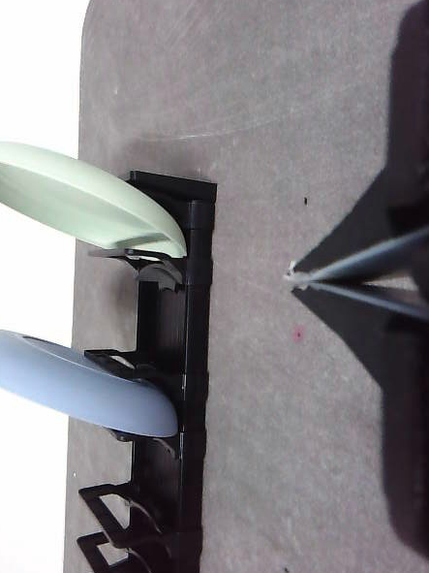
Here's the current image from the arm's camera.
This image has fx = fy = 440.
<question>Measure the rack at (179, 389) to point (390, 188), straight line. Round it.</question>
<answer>34 centimetres.</answer>
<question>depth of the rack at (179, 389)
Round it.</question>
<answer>38 centimetres.</answer>
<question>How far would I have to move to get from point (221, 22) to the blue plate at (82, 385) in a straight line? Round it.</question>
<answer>32 centimetres.</answer>
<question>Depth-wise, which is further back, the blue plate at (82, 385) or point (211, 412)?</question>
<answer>Point (211, 412).</answer>
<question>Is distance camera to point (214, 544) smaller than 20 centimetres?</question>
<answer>No.</answer>
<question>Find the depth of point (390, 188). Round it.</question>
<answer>6 centimetres.</answer>
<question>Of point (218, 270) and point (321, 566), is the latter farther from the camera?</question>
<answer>No.</answer>
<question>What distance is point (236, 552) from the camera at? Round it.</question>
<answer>35 centimetres.</answer>
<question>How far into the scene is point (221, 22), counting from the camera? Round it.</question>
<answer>38 centimetres.</answer>
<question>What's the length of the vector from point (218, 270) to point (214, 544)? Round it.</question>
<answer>23 centimetres.</answer>
